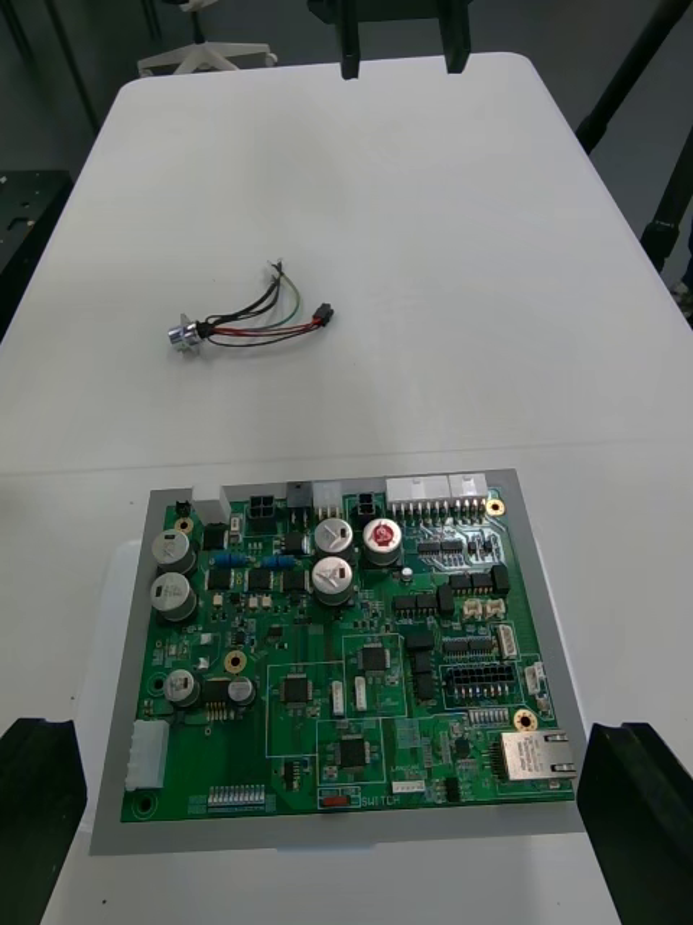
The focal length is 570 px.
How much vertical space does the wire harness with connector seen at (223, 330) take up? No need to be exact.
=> 19 millimeters
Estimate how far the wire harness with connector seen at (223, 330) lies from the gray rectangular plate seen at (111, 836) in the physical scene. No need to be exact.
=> 462 millimeters
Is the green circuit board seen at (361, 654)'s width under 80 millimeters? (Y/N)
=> N
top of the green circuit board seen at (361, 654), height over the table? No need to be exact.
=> 155 millimeters
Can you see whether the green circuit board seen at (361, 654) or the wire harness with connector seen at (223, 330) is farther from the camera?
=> the wire harness with connector
